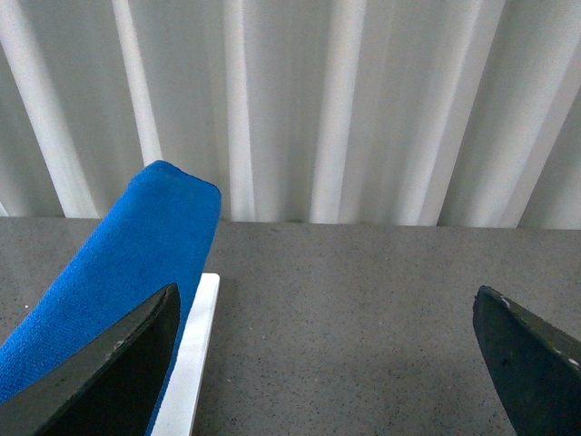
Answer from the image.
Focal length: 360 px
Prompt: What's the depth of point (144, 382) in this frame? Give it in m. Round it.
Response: Approximately 0.08 m.

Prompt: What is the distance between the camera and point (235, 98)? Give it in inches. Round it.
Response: Its depth is about 21 in.

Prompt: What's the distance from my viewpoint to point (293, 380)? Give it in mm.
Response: It's 386 mm away.

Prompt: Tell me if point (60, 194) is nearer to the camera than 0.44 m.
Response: no

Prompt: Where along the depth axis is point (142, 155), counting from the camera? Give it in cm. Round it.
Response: Roughly 59 cm.

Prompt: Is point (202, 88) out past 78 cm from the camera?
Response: no

